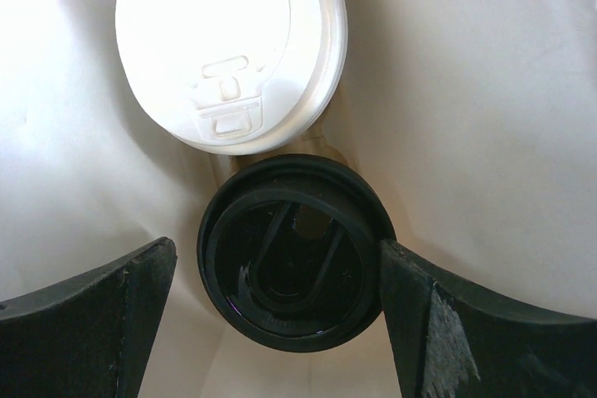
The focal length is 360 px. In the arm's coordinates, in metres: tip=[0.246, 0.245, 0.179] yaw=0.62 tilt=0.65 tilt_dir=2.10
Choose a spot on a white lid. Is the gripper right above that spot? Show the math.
White lid: at (233, 62)
Going straight down, the gripper lands at: (272, 244)
Offset right in the image ≈ -0.012 m
Offset up in the image ≈ 0.070 m
Image right, in the arm's axes = (cos(yaw), sin(yaw)) = (cos(0.62), sin(0.62)) = (0.814, 0.581)
Image up, in the arm's axes = (-sin(yaw), cos(yaw)) = (-0.581, 0.814)
Move = offset right × image right + offset up × image up = -0.012 × (0.814, 0.581) + 0.070 × (-0.581, 0.814) = (-0.050, 0.050) m
Goal = tip + move = (0.246, 0.245) + (-0.050, 0.050) = (0.196, 0.295) m
Length of the move = √((-0.050)² + 0.050²) = 0.071 m
Lined up (within 0.02 m)? 0.071 ≥ 0.02, so no
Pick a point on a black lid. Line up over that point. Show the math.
Black lid: at (297, 223)
Going straight down, the gripper lands at: (272, 244)
Offset right in the image ≈ 0.011 m
Offset up in the image ≈ 0.008 m
Image right, in the arm's axes = (cos(yaw), sin(yaw)) = (cos(0.62), sin(0.62)) = (0.814, 0.581)
Image up, in the arm's axes = (-sin(yaw), cos(yaw)) = (-0.581, 0.814)
Move = offset right × image right + offset up × image up = 0.011 × (0.814, 0.581) + 0.008 × (-0.581, 0.814) = (0.004, 0.013) m
Goal = tip + move = (0.246, 0.245) + (0.004, 0.013) = (0.250, 0.258) m
Length of the move = √(0.004² + 0.013²) = 0.014 m
Lined up already (within 0.02 m)? 0.014 < 0.02, so yes
